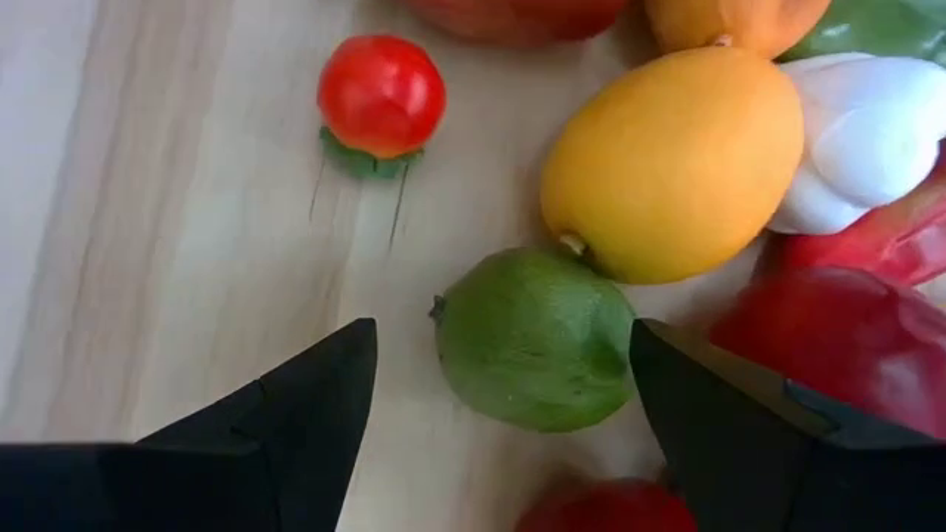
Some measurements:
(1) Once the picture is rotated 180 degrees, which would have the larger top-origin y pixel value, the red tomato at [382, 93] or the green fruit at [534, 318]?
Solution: The red tomato
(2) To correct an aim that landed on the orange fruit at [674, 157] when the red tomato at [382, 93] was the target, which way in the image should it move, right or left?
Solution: Left
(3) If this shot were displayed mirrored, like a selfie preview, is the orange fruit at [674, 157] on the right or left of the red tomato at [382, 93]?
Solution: Left
